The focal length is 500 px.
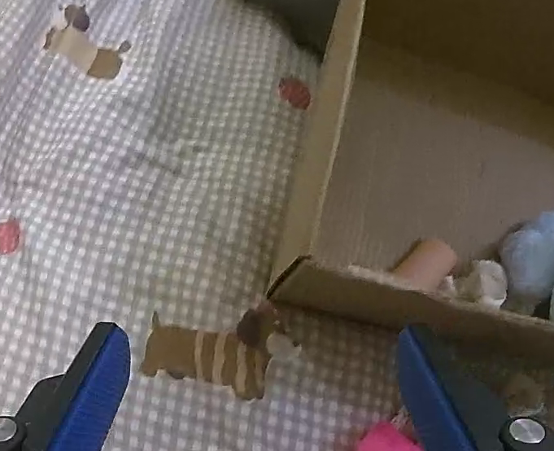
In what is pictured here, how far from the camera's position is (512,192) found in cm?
28.3

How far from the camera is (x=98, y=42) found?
0.954 ft

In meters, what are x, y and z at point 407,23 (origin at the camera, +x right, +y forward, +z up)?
(0.079, 0.275, 0.120)

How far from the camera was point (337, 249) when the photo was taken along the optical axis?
10.11 inches

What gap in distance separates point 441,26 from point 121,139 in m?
0.197

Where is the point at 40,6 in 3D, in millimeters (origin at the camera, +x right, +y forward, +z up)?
(-153, 275, 139)

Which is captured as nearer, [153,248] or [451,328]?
[451,328]

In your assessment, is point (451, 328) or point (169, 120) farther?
point (169, 120)

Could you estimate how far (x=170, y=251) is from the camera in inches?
9.49

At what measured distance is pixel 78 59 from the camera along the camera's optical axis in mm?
283

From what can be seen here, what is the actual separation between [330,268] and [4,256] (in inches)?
6.67

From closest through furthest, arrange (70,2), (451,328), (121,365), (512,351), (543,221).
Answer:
(121,365) → (451,328) → (512,351) → (543,221) → (70,2)

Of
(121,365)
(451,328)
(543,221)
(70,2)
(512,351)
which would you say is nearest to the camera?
(121,365)

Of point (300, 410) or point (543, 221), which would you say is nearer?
point (300, 410)

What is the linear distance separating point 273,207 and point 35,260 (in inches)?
4.94

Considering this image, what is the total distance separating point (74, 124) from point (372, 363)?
20.5 centimetres

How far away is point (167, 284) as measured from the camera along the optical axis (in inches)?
9.19

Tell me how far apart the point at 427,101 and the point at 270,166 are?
0.107m

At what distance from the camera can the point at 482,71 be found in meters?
0.297

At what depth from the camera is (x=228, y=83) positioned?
0.982 feet

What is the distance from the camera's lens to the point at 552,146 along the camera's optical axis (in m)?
0.298

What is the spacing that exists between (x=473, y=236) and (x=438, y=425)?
0.202 m

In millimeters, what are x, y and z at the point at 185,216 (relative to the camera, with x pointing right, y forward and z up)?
(-47, 253, 5)
